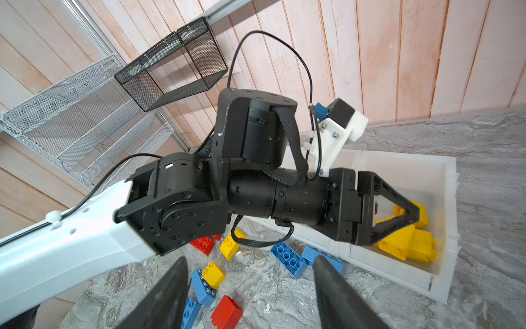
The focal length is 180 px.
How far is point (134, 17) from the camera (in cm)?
58.4
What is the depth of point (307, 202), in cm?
18.8
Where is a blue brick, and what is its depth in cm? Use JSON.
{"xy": [294, 263], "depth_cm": 33.5}
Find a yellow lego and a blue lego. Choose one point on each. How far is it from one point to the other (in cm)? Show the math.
Yellow lego: pixel (214, 277), depth ~ 37.9 cm
Blue lego: pixel (205, 294), depth ~ 35.0 cm
Difference across the image ~ 1.8 cm
Depth difference = 37.9 - 35.0 = 2.9 cm
Total distance = sqrt(difference across the image**2 + depth difference**2) = sqrt(1.8**2 + 2.9**2) = 3.4 cm
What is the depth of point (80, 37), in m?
0.625
